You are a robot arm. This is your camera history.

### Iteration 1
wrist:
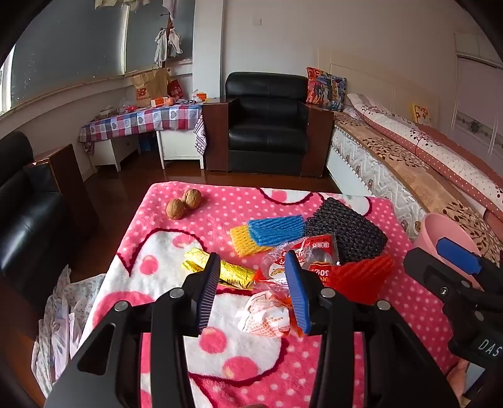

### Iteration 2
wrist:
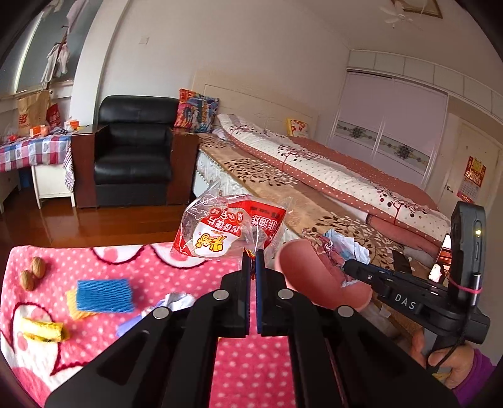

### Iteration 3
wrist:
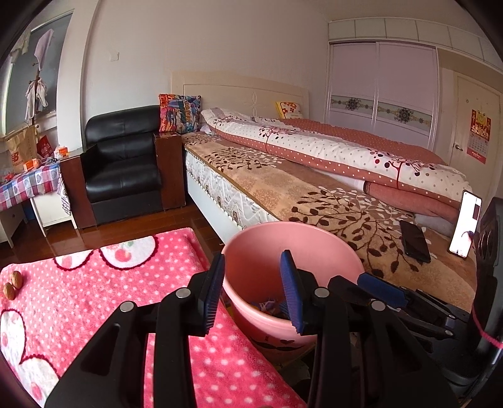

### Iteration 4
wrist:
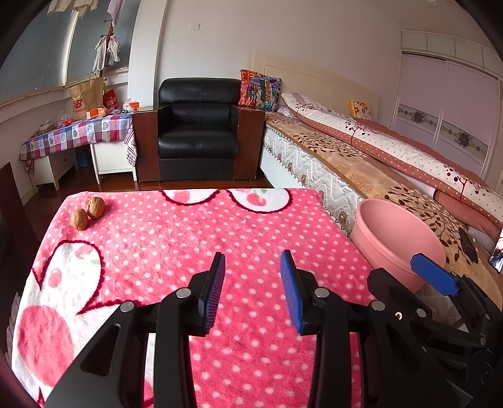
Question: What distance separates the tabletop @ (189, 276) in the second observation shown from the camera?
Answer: 1.0 ft

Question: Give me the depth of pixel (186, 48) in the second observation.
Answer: 4.4 ft

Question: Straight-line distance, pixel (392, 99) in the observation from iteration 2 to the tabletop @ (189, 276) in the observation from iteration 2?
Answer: 10.3 ft

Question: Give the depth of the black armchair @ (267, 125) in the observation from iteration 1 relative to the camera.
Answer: 4.4 ft

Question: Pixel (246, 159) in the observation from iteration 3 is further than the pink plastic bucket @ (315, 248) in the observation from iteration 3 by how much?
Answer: 1.5 ft

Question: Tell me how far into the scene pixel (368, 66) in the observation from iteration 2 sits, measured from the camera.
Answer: 6.7 ft

